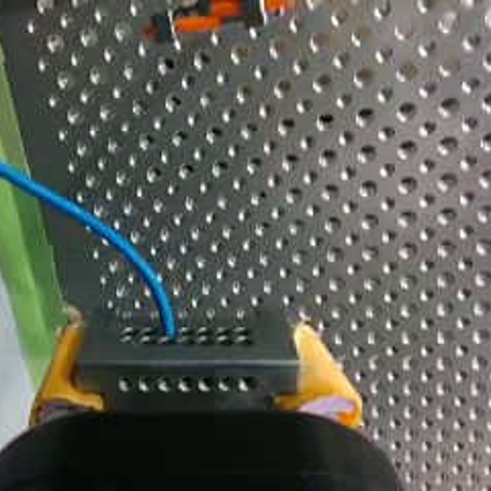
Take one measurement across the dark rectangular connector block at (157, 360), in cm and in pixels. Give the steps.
Physical span ≈ 3.9 cm
Edges: (78, 359), (297, 362)
Span in pixels = √((297 − 78)² + (362 − 359)²) = 219 px
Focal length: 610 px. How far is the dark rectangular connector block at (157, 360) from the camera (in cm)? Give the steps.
Distance from the camera = focal length × physical span / span in pixels = 610 × 3.9 / 219 = 10.9 cm
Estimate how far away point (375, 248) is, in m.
0.36
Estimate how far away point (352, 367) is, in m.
0.40
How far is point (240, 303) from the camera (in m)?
0.40
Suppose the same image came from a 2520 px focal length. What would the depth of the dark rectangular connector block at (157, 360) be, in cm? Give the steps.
Distance from the camera = focal length × physical span / span in pixels = 2520 × 3.9 / 219 = 44.9 cm
